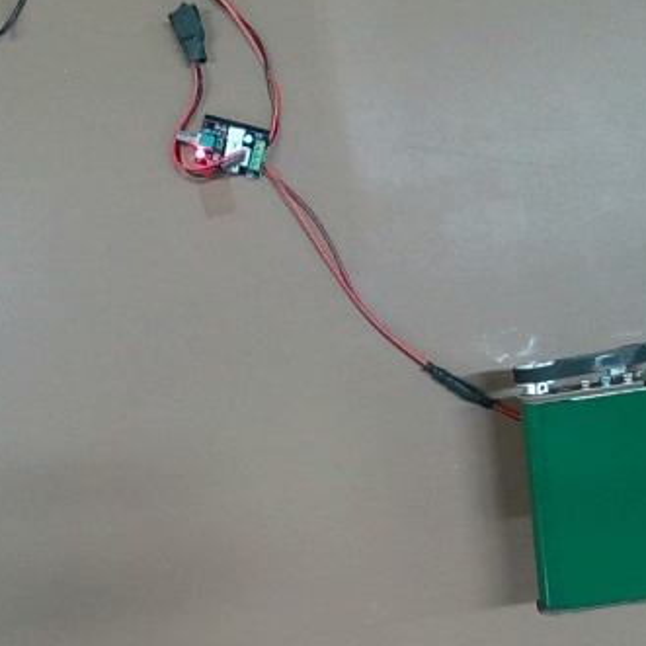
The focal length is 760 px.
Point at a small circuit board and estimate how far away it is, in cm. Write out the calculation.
Position in the image: (221, 135)
Edges: (197, 137), (264, 156)
Size in the image = sqrt((264 - 197)**2 + (156 - 137)**2) = 70 px
Physical size ~ 5.0 cm
Depth = focal length * physical size / size in the image = 760 * 5.0 / 70 = 54.3 cm
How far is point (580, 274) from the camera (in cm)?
56.3
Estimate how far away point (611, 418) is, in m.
0.51
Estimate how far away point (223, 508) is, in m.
0.60
